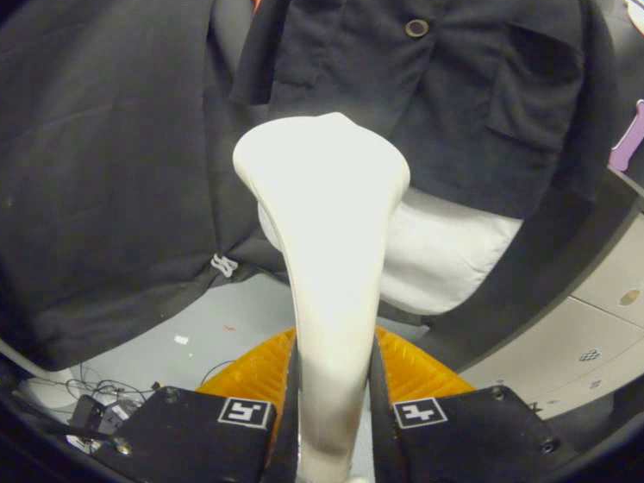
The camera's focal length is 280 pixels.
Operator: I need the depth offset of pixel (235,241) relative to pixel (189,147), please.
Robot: Approx. 52.0cm.
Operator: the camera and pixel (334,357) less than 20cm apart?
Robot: Yes.
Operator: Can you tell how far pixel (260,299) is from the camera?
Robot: Approx. 123.5cm.
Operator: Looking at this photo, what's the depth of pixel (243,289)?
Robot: Approx. 128.3cm.
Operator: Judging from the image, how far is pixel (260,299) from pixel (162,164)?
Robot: Approx. 78.4cm.
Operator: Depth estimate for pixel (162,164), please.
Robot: Approx. 82.9cm.
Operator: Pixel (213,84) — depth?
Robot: Approx. 75.2cm.
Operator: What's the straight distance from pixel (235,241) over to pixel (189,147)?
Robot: Approx. 64.6cm.
